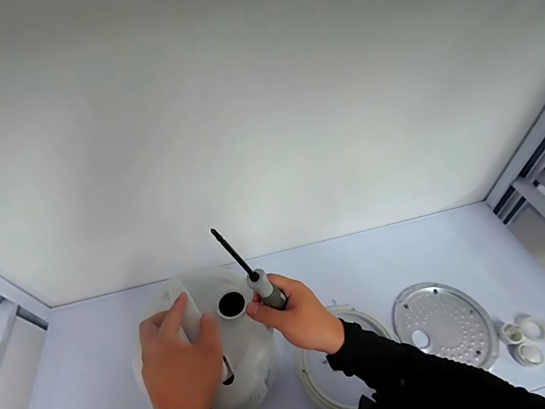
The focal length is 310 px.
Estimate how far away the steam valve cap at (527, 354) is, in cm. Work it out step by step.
Edges: (513, 355), (543, 355)
Actual span: about 5.4 cm
Span in the image = 543 - 513 = 30 px
Depth = focal length * actual span / span in the image = 310 * 5.4 / 30 = 55.8 cm
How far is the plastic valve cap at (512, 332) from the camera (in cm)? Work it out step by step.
Edges: (499, 336), (524, 336)
Actual span: about 4.7 cm
Span in the image = 524 - 499 = 25 px
Depth = focal length * actual span / span in the image = 310 * 4.7 / 25 = 58.3 cm
